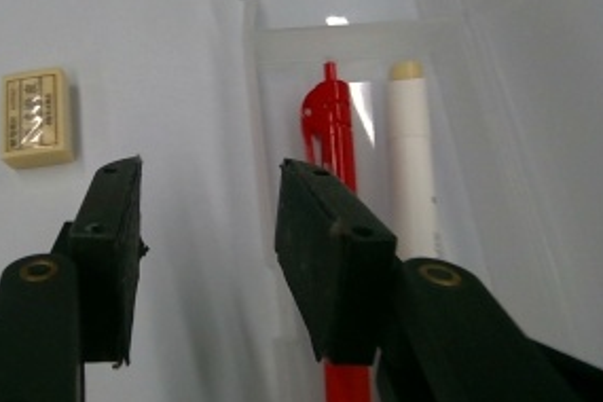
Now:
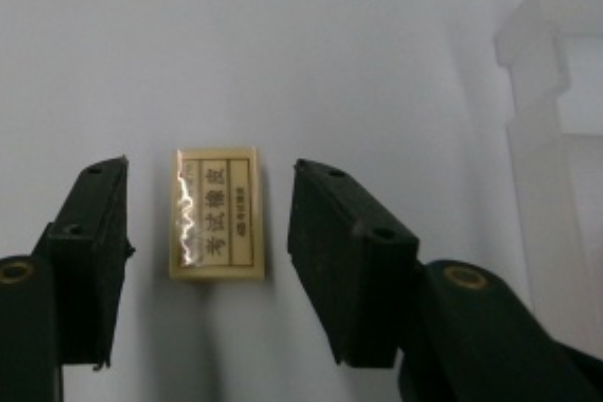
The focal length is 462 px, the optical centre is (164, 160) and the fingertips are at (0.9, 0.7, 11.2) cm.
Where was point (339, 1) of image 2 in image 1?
out of view
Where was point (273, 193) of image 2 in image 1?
[85, 102]
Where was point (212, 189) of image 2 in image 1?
[28, 97]
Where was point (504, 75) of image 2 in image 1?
[242, 5]
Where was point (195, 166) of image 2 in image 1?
[17, 84]
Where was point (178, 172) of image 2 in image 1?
[5, 89]
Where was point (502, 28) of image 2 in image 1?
out of view
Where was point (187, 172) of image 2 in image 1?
[11, 89]
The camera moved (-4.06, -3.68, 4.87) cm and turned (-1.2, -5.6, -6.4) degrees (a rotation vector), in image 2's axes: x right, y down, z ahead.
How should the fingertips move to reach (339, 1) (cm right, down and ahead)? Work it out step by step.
Same point in image 1: out of view, so can't triangulate
Depth ≈ 14.5 cm
Right of the camera = (x − centre x) × depth ÷ focal length = (339 − 164) × 14.5 ÷ 462 = 5.5 cm
Down from the camera = (y − centre y) × depth ÷ focal length = (1 − 160) × 14.5 ÷ 462 = -5.0 cm
Offset = (right, down, depth) − fingertips = (5.5, -5.0, 14.5) − (0.9, 0.7, 11.2) = (4.6, -5.7, 3.3) cm
Between the fingers? no
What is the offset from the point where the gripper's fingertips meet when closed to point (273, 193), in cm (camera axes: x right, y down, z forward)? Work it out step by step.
Same point in image 1: (85, 102)
Lens distortion: small
Without the rotation = (85, 102) rotated by (1.2, 5.6, 6.4) degrees = (138, 87)
Parallax in x = 138 − 273 = -135 px
Pixels from centre = 138 − 164 = -26 px
Depth = (focal length × move right − pixels from centre × move ahead) ÷ parallax = (462 × (-4.06) − (-26) × 4.87) ÷ (-135) = (-1875.72 − (-126.62)) ÷ (-135) = -1749.1 ÷ (-135) = 13.0 cm
Right of the camera = (x − centre x) × depth ÷ focal length = (273 − 164) × 13.0 ÷ 462 = 3.1 cm
Down from the camera = (y − centre y) × depth ÷ focal length = (193 − 160) × 13.0 ÷ 462 = 0.9 cm
Offset = (right, down, depth) − fingertips = (3.1, 0.9, 13.0) − (0.9, 0.7, 11.2) = (2.2, 0.2, 1.8) cm
Between the fingers? no
